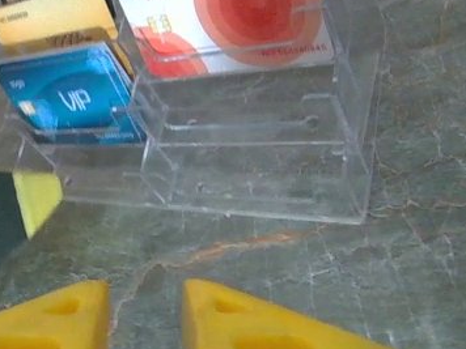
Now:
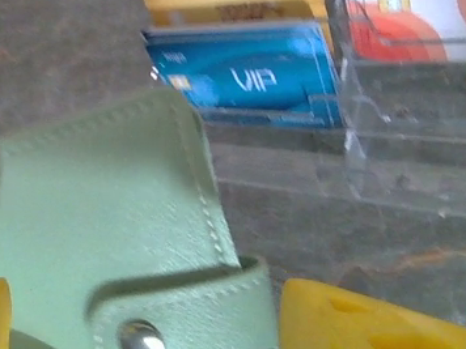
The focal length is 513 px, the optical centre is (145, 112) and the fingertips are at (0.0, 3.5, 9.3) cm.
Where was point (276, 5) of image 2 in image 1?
[85, 34]
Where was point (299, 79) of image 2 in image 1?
[105, 96]
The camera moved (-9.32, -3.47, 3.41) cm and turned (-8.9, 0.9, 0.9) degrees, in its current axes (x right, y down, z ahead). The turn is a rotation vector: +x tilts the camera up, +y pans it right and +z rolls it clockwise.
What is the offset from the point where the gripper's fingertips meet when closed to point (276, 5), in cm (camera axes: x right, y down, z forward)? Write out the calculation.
Same point in image 1: (85, 34)
Lens distortion: small
Without the rotation = (85, 34) rotated by (8.9, -0.9, -0.9) degrees = (73, -49)
Disparity in x = 73 - 276 = -203 px
Pixels from centre = 73 - 145 = -72 px
Depth = (focal length * move right - pixels from centre * move ahead) / disparity = (513 * (-9.32) - (-72) * 3.41) / (-203) = (-4781.16 - (-245.52)) / (-203) = -4535.64 / (-203) = 22.3 cm
Right of the camera = (x - centre x) * depth / focal length = (276 - 145) * 22.3 / 513 = 5.7 cm
Down from the camera = (y - centre y) * depth / focal length = (5 - 112) * 22.3 / 513 = -4.7 cm
From the fingertips = (right, down, depth) - fingertips = (5.7, -4.7, 22.3) - (0.0, 3.5, 9.3) = (5.7, -8.2, 13.0) cm
Between the fingers? no
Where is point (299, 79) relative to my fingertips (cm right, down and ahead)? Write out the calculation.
Same point in image 1: (105, 96)
Lens distortion: small
Without the rotation = (105, 96) rotated by (8.9, -0.9, -0.9) degrees = (95, 16)
Disparity in x = 95 - 299 = -204 px
Pixels from centre = 95 - 145 = -50 px
Depth = (focal length * move right - pixels from centre * move ahead) / disparity = (513 * (-9.32) - (-50) * 3.41) / (-204) = (-4781.16 - (-170.5)) / (-204) = -4610.66 / (-204) = 22.6 cm
Right of the camera = (x - centre x) * depth / focal length = (299 - 145) * 22.6 / 513 = 6.8 cm
Down from the camera = (y - centre y) * depth / focal length = (79 - 112) * 22.6 / 513 = -1.5 cm
From the fingertips = (right, down, depth) - fingertips = (6.8, -1.5, 22.6) - (0.0, 3.5, 9.3) = (6.8, -5.0, 13.3) cm
Between the fingers? no
